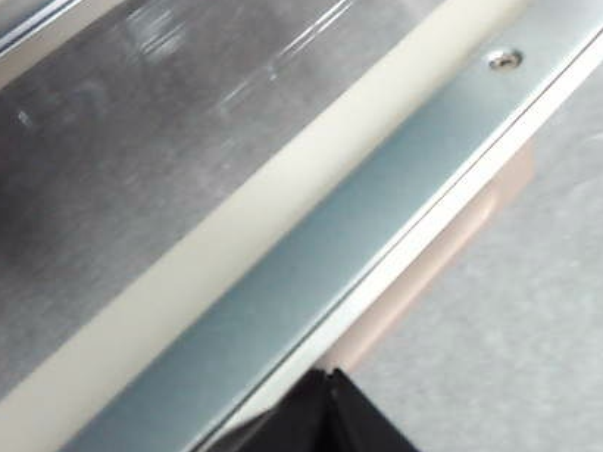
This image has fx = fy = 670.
Q: Which is nearer to us in this shot, point 283,449 or point 402,152?
A: Point 283,449
Q: Is it point 27,354 or point 233,27 that's closer to the camera?
A: Point 27,354
Q: How far away does point 308,12 sit from the point where this was shot? I need it in mm.
A: 289mm
Q: For this image, determine the depth of point 331,72. I need it in mm.
A: 286mm
Q: Depth to point 491,80, please. I need it in mm.
A: 138mm
Q: how far between point 283,449 and point 233,27
I need it in mm.
A: 218mm
